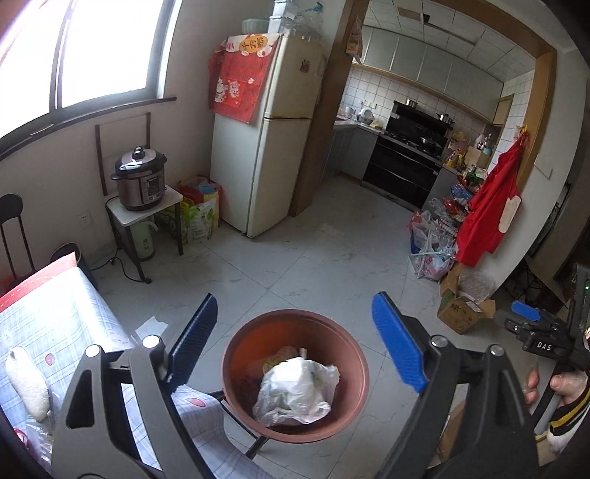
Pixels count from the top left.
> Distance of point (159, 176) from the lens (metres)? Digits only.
0.938
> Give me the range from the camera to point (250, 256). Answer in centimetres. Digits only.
150.5
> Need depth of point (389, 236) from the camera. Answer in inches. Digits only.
83.6
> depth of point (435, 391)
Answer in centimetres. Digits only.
5.0
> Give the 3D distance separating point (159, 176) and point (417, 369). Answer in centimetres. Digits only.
117.3
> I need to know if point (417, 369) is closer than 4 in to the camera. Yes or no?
Yes.
